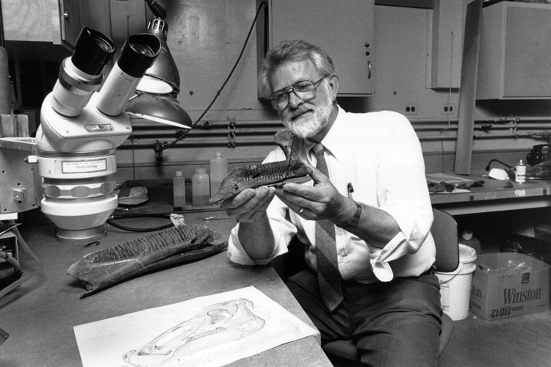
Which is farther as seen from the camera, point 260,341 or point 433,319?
point 433,319

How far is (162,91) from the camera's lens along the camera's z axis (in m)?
1.25

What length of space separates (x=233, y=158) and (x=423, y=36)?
174 cm

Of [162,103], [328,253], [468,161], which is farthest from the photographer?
[468,161]

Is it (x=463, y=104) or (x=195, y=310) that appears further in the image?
(x=463, y=104)

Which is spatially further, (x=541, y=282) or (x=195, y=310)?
(x=541, y=282)

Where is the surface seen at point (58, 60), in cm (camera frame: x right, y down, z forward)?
(-115, -65, 200)

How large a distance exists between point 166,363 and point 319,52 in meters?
1.26

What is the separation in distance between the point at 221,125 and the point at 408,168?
158 cm

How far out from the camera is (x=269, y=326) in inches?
32.2

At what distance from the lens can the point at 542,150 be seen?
9.56 ft

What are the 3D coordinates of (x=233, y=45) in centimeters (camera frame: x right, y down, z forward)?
(-29, -94, 257)

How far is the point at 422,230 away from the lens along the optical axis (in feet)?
3.88

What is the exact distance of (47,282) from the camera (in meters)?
1.08

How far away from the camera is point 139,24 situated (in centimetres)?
241

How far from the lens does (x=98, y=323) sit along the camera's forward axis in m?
0.85

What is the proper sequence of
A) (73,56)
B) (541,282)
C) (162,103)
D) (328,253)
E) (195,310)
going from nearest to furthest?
(73,56), (195,310), (162,103), (328,253), (541,282)

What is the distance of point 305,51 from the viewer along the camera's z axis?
4.99 feet

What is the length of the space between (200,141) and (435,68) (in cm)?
186

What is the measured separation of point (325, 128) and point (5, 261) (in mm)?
1158

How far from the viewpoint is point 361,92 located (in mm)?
2568

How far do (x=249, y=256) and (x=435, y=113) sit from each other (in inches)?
95.2

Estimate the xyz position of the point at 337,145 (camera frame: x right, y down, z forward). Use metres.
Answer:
(0.24, -0.14, 1.45)
